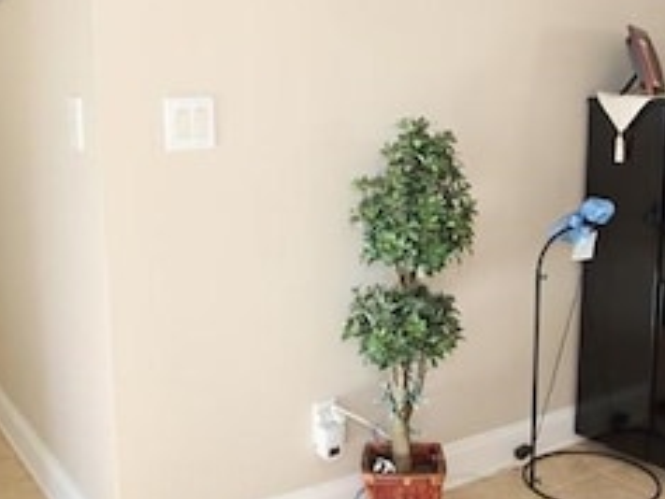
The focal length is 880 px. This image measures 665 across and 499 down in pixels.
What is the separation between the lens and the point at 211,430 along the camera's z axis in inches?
86.9

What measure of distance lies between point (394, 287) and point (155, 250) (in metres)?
0.66

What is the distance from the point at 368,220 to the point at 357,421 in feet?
1.94

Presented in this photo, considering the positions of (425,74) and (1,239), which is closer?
(425,74)

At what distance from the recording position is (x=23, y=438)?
2913 millimetres

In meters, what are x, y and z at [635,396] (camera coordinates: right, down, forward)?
(0.95, 0.46, 2.76)

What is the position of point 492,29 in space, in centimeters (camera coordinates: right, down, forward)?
(46, -63, 249)

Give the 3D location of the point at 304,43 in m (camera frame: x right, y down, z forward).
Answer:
(-0.07, -0.51, 2.16)

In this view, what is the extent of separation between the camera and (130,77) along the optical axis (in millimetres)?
1937

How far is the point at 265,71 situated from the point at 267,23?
113mm

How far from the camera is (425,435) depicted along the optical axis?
102 inches

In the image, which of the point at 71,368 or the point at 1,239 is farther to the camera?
the point at 1,239

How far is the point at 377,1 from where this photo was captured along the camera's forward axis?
2.26 meters

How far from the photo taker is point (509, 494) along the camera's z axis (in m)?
2.61

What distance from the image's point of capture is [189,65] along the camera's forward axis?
2.01 metres

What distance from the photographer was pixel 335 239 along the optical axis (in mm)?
2305

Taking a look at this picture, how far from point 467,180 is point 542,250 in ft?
1.30

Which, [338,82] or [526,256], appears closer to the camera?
[338,82]

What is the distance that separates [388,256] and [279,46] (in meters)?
0.58

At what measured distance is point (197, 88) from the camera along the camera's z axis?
6.65ft

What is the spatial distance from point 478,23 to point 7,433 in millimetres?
2107
